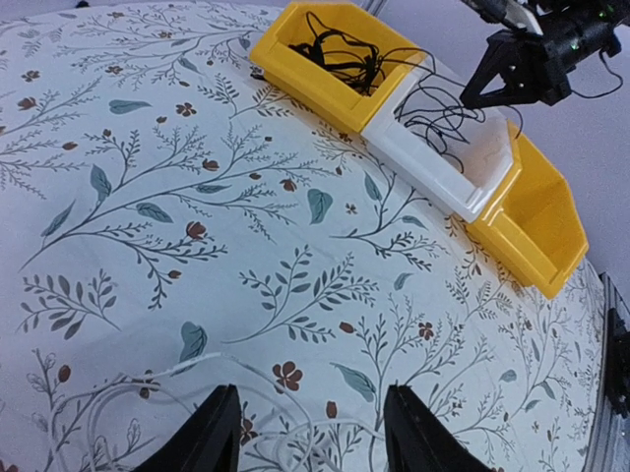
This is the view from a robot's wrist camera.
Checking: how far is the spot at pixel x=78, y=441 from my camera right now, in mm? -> 98 mm
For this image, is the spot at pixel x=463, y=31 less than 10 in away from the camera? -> no
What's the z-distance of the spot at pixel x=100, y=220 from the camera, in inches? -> 6.2 in
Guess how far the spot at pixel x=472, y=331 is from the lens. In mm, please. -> 230 mm
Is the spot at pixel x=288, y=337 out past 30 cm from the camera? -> no
